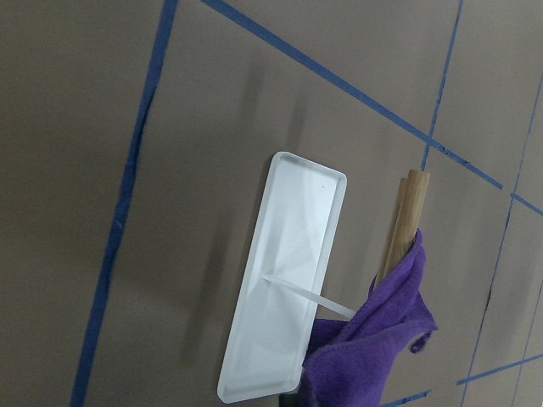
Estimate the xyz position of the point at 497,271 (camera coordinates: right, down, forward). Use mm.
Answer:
(478, 140, 835)

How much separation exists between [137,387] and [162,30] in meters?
0.274

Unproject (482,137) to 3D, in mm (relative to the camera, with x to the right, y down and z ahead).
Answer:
(359, -116, 672)

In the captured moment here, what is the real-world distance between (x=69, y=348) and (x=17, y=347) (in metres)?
0.032

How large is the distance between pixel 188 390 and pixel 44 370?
12.6 centimetres

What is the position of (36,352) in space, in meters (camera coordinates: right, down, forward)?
(-0.156, 0.097, 0.261)

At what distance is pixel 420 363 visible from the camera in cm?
65.5

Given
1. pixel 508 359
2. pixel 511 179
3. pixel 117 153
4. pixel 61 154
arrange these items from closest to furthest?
pixel 61 154 < pixel 117 153 < pixel 511 179 < pixel 508 359

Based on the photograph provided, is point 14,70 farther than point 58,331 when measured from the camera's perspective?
No

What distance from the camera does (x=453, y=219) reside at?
64.9cm

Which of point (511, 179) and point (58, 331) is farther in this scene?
point (511, 179)

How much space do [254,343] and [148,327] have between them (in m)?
0.120

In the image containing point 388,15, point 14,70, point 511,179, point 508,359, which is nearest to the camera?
point 14,70

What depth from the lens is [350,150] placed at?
44.5 centimetres

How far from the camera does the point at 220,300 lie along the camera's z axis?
35.5 centimetres

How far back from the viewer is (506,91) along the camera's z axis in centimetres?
71.2

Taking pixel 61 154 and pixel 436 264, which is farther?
pixel 436 264

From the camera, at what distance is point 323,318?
1.513ft

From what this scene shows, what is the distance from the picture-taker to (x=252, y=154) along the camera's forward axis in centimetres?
35.3

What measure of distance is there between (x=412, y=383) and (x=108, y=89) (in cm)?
63.3

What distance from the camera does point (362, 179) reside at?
0.468 m

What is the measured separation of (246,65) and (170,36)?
0.232ft

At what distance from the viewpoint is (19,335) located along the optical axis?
0.827 ft
